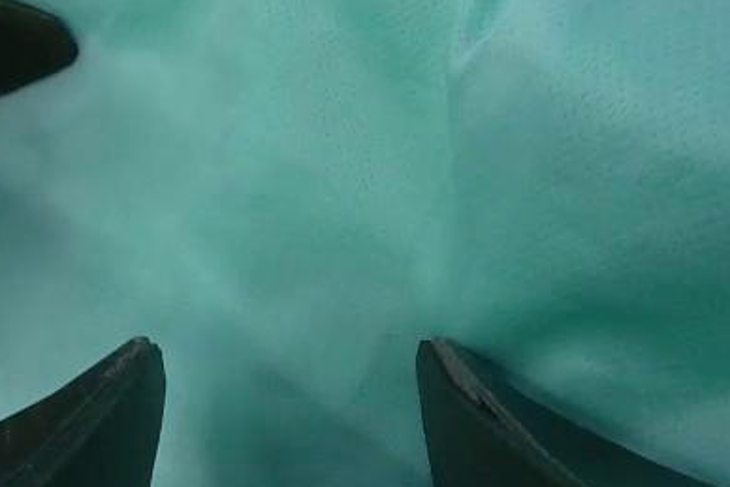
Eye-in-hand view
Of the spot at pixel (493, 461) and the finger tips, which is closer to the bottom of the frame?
the spot at pixel (493, 461)
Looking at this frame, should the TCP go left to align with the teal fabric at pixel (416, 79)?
no
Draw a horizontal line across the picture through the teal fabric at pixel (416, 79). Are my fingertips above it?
no
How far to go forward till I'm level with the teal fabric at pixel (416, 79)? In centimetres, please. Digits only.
4.3
